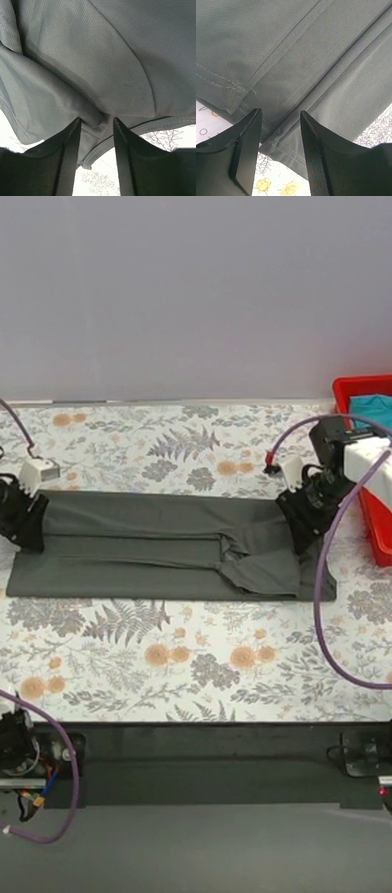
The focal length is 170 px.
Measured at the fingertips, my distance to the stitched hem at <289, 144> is 4.4 cm.
